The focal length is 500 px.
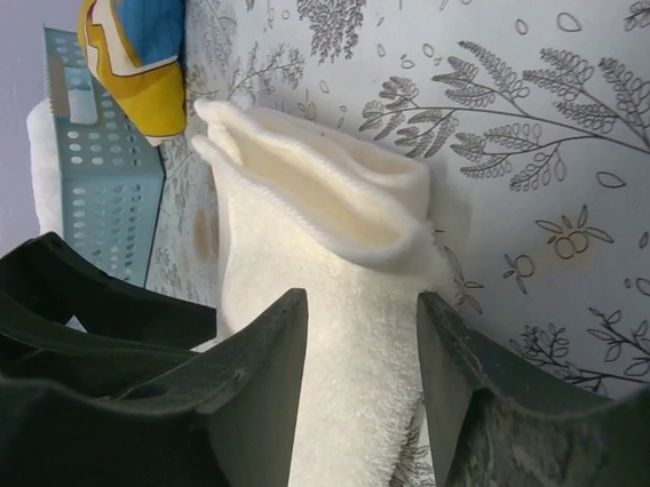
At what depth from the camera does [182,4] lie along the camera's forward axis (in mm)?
369

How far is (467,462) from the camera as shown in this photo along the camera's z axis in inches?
2.83

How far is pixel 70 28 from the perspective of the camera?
64.8cm

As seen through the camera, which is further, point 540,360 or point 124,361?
point 124,361

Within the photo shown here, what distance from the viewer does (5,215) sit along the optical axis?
2.249ft

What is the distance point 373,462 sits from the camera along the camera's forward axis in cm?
17.7

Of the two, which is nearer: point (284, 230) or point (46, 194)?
point (284, 230)

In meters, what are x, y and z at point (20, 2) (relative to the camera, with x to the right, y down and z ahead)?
(-0.365, -0.290, 0.618)

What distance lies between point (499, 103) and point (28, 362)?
230 millimetres

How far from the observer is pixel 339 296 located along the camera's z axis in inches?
7.28

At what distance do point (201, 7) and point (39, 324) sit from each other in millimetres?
226

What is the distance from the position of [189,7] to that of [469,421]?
1.225 feet

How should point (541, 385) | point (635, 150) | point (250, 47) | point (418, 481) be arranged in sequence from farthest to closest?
1. point (250, 47)
2. point (418, 481)
3. point (635, 150)
4. point (541, 385)

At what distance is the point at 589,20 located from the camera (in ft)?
0.34

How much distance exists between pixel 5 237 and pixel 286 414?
0.72m

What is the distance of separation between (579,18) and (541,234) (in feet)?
0.16

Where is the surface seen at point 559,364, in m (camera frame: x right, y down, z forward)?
(0.057, 0.029, 0.116)

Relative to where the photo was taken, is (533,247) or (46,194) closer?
(533,247)

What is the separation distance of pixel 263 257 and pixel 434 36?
126 millimetres

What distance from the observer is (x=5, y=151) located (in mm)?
662

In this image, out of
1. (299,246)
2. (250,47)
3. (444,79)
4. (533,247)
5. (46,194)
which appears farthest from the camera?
(46,194)

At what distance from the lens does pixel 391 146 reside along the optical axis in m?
0.17

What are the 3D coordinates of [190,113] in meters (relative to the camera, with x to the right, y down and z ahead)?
(-0.100, -0.097, 0.380)
